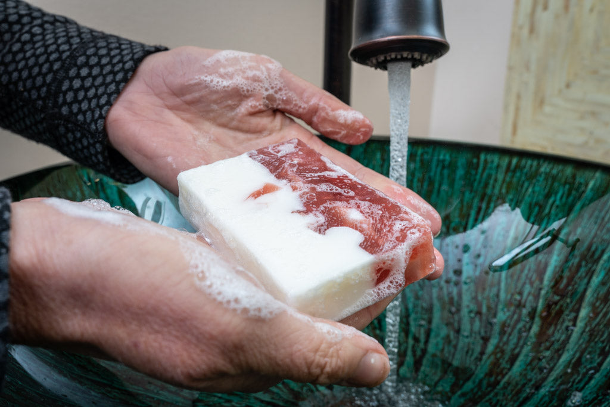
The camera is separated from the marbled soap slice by twenty-three centimetres.
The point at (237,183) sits twenty-six centimetres from the camera.
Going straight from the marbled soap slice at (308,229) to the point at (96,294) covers eight centimetres.
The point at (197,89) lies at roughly thirty-two centimetres from the camera.
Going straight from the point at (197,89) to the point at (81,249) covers fifteen centimetres.
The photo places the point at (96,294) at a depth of eighteen centimetres.
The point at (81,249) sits eighteen centimetres from the camera.
